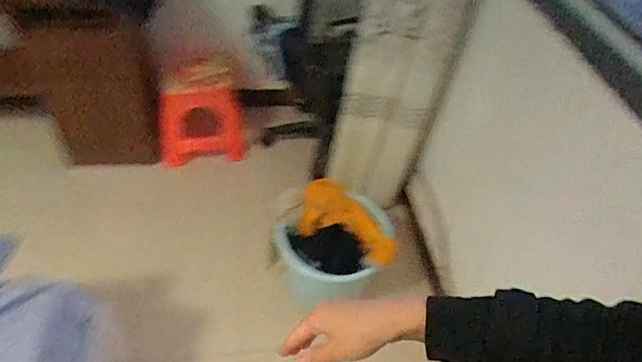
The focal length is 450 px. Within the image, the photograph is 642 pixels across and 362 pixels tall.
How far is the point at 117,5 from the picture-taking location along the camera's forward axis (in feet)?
4.36

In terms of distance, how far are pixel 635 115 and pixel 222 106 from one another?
4.222 ft

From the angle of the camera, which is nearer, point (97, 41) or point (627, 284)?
point (627, 284)

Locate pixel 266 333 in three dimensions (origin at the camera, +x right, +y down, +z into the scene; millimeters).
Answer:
(-166, 459, 1352)

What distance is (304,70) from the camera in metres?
1.46

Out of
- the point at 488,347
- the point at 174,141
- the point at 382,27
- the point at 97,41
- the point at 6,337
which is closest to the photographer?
the point at 488,347

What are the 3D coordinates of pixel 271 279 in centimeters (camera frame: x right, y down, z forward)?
(-14.8, 29.3, 133.4)

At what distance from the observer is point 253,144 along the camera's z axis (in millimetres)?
1766

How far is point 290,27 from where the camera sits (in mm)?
1206

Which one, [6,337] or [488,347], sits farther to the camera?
[6,337]

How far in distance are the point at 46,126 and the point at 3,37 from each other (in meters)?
0.35

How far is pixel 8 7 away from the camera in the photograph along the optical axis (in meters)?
1.28

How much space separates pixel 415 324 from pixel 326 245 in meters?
0.88

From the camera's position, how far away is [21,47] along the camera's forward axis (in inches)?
54.08

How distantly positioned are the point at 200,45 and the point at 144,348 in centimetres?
92.0

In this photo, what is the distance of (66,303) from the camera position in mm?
964

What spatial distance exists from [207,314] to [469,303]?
3.566ft

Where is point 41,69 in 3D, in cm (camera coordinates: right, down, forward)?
(-90.6, -36.2, 145.3)

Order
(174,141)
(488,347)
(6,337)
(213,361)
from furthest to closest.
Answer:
(174,141) → (213,361) → (6,337) → (488,347)

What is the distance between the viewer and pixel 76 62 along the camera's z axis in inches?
57.68

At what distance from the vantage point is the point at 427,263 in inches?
52.64

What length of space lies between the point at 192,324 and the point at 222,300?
0.11 meters

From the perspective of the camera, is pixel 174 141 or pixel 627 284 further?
pixel 174 141
